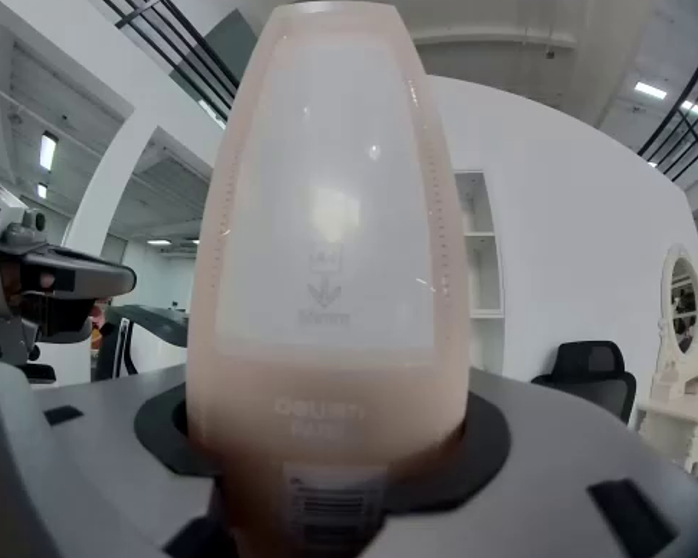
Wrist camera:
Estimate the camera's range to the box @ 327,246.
The depth is 7.0 cm.
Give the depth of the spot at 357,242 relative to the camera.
Somewhere near 7.1 cm.
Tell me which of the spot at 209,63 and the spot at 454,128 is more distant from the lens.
That would be the spot at 209,63.
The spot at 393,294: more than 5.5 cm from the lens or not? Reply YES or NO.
YES.
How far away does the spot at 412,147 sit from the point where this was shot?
It's roughly 7.5 cm from the lens.
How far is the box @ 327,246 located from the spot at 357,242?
The distance is about 1.0 cm.
